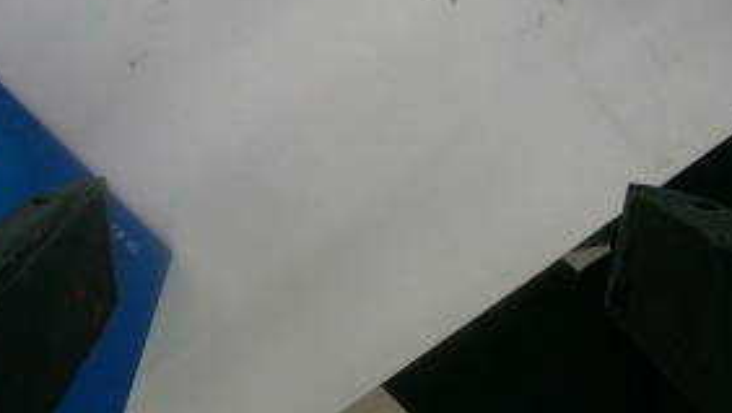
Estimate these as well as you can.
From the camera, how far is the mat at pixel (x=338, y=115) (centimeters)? 30.1
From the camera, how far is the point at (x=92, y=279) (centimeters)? 8.9
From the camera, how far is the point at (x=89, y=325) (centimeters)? 8.9
